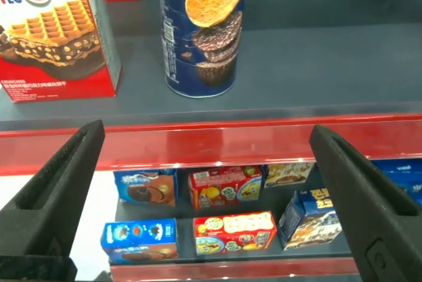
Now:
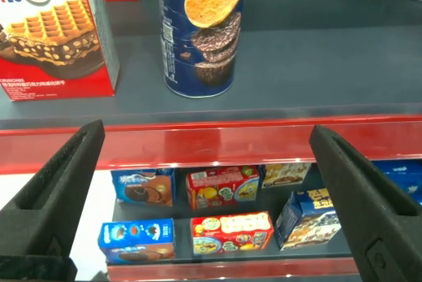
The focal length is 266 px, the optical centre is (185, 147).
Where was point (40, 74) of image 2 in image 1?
[41, 75]
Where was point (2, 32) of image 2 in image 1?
[3, 33]
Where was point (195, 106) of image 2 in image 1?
[196, 106]
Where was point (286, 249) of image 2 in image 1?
[289, 248]
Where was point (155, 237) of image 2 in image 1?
[158, 237]
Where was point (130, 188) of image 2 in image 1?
[132, 188]
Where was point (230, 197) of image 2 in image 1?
[232, 196]
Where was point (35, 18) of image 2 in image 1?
[35, 19]
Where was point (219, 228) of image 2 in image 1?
[222, 228]
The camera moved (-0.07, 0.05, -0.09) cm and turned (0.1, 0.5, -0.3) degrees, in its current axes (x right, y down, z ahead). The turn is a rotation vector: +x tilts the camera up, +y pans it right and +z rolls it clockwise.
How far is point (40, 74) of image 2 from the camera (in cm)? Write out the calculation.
Match in image 1: (41, 75)
Lens distortion: small
Without the rotation = (41, 75) rotated by (-0.1, -0.5, 0.3) degrees = (38, 74)
Parallax in x = 38 − 40 = -2 px, too small to triangulate
Depth ≈ 21.8 cm
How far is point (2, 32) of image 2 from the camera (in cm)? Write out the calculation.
Match in image 1: (3, 33)
Lens distortion: small
Without the rotation = (3, 33) rotated by (-0.1, -0.5, 0.3) degrees = (0, 32)
Parallax in x = 0 − 2 = -2 px, too small to triangulate
Depth ≈ 19.2 cm
